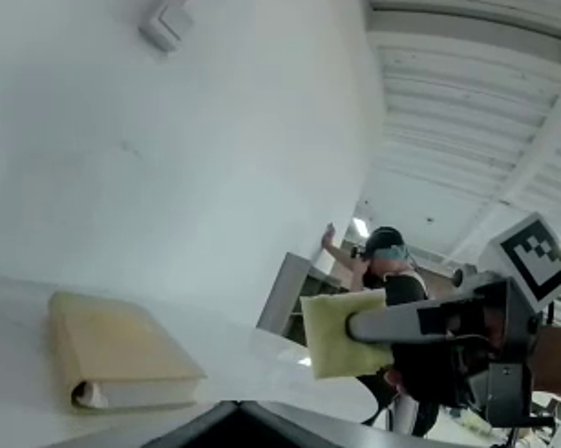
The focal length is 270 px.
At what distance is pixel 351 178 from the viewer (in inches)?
75.71

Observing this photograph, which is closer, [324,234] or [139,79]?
[139,79]

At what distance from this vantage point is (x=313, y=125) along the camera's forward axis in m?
1.209

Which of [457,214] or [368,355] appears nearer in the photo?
[368,355]

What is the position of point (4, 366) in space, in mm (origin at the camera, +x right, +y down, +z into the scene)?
(-274, 136, 168)

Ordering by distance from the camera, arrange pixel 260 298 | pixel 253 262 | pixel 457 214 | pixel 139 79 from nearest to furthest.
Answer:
pixel 139 79 < pixel 253 262 < pixel 260 298 < pixel 457 214

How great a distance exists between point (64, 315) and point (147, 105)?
44.7 centimetres

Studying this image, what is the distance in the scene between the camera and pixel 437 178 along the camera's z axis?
291.0cm

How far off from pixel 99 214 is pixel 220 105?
42.1cm

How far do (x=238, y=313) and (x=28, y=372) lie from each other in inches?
36.76

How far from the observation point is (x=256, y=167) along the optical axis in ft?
3.039

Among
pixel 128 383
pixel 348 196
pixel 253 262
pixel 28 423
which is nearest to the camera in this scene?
pixel 28 423

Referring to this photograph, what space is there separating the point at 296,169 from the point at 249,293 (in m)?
0.559

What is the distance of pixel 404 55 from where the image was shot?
173.8 centimetres

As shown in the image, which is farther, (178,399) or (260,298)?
(260,298)

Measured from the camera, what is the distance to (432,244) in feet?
15.333

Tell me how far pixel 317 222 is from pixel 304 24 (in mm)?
960

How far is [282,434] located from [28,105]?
1.771 ft

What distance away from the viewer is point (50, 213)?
394 mm

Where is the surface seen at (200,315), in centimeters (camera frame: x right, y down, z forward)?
(-21.6, 24.9, 70.1)

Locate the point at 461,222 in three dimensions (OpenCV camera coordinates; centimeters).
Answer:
(241.5, -8.3, 350.5)

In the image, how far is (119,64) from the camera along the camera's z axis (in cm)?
44.5

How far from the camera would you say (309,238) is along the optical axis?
1546mm
